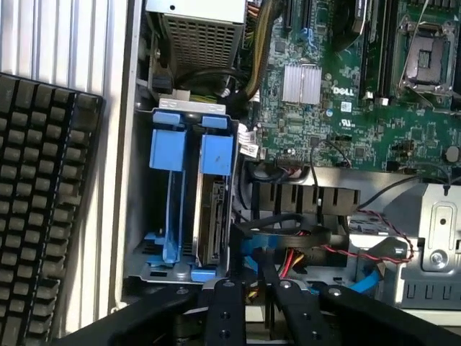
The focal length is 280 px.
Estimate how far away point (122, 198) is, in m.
0.175
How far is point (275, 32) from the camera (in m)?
0.332
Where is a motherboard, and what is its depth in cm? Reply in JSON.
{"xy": [362, 77], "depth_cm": 34.0}
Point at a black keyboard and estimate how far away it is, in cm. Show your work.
Position in the image: (48, 122)
Opposite edges: (51, 86), (51, 326)
Size in the image = 326 − 86 = 240 px
True size ≈ 27.2 cm
Depth = focal length × true size / size in the image = 280 × 27.2 / 240 = 31.7 cm
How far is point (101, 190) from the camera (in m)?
0.344
